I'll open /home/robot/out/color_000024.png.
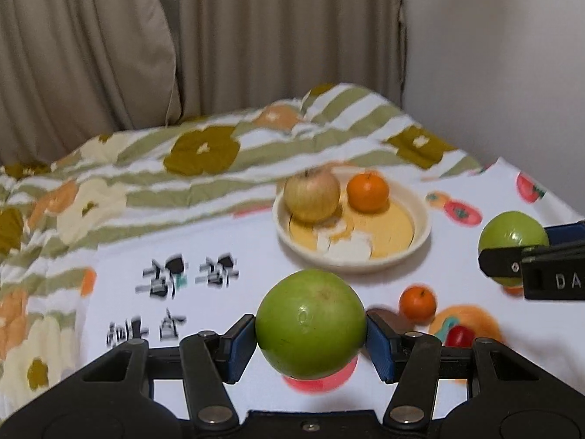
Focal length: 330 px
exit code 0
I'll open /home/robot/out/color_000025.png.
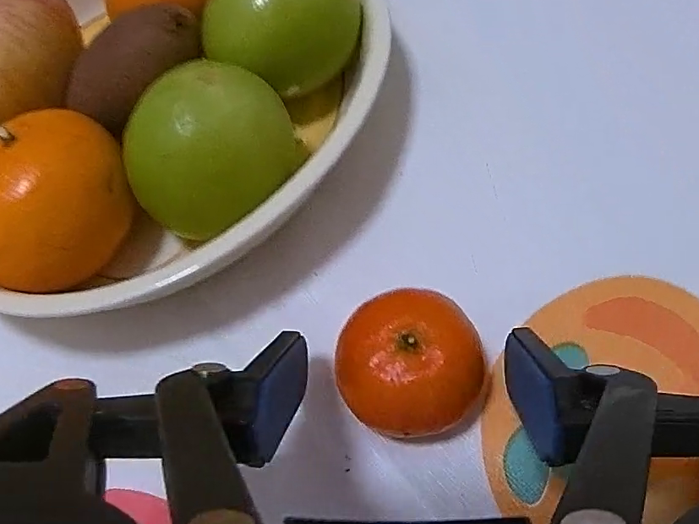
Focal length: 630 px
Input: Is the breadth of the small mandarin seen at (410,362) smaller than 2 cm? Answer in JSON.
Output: {"result": false}
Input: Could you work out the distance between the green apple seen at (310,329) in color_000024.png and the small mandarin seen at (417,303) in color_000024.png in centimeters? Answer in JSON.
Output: {"result_cm": 20.6}
